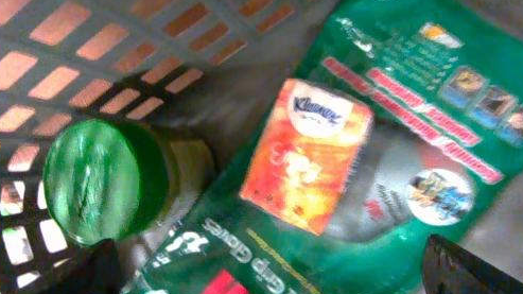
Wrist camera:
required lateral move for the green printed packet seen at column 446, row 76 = right
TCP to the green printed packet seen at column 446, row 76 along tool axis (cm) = 12
